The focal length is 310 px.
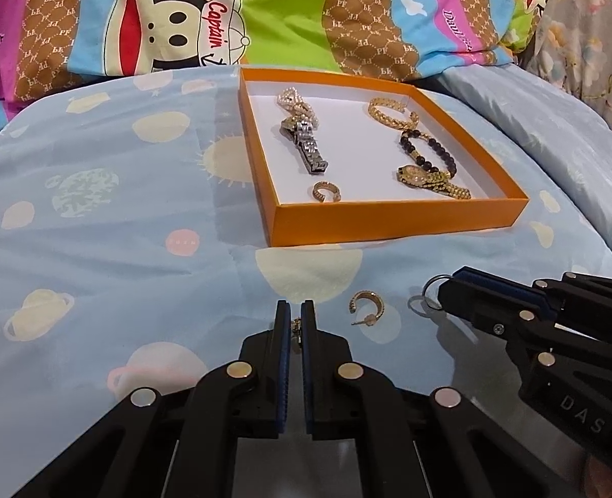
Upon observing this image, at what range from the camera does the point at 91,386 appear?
102mm

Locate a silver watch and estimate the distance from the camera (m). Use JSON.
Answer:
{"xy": [308, 146], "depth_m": 0.225}

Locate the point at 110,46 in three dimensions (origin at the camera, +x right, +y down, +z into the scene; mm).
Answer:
(-266, -272, 297)

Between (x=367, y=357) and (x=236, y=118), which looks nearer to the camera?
(x=367, y=357)

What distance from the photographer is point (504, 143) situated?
0.355m

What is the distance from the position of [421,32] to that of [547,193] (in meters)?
0.382

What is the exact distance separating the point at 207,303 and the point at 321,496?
100 mm

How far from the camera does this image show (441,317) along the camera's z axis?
0.522ft

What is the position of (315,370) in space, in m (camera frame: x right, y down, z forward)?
(0.003, 0.034, 0.084)

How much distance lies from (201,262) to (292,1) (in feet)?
1.458

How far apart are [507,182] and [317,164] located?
165 millimetres

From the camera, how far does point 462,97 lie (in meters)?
0.432

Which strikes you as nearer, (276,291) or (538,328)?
(538,328)

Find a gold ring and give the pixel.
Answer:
(325, 192)

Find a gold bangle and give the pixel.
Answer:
(389, 113)

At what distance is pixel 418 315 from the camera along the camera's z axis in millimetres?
158

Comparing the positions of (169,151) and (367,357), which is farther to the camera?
(169,151)

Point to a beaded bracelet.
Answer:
(422, 146)

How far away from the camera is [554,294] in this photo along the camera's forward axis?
117mm

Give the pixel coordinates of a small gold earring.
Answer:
[296, 327]

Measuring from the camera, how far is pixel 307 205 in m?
0.148

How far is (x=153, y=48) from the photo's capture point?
31.8 cm

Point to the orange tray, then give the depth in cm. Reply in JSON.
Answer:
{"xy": [396, 223], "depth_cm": 17.6}
